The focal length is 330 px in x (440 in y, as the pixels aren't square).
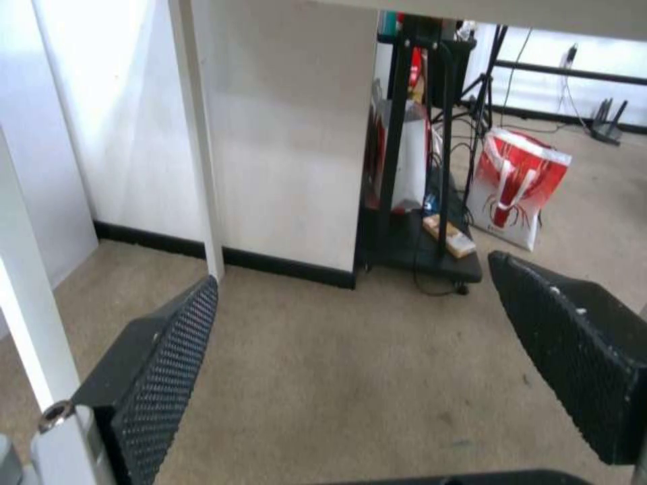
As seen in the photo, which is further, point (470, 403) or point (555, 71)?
point (555, 71)

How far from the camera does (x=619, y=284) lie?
1.213 meters

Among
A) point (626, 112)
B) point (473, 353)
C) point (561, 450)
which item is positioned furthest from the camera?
point (626, 112)

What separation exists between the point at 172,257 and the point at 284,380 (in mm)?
551

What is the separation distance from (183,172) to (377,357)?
701mm

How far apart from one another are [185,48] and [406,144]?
2.231 feet

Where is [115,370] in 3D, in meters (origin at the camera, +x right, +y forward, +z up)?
(-0.050, 0.077, -0.021)

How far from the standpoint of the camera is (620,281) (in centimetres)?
122.8

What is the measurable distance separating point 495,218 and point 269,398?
1049 mm

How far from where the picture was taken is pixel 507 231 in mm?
1319

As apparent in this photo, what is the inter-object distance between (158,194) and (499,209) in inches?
49.27

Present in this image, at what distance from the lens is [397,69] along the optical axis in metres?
0.890

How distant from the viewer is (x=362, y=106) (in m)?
0.826

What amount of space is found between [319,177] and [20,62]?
0.772m

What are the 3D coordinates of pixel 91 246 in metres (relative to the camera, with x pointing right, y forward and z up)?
(-0.781, 1.078, 0.009)

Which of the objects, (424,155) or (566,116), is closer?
(424,155)

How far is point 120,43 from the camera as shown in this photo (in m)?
0.851

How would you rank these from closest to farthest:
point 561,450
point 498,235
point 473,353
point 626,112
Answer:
point 561,450 < point 473,353 < point 498,235 < point 626,112

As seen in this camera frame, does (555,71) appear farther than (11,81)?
Yes

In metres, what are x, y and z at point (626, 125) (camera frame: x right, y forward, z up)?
(2.432, 2.635, 0.763)

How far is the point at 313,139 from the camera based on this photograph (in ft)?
2.891

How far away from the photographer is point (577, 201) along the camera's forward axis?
1670 millimetres

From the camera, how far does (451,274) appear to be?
3.456ft
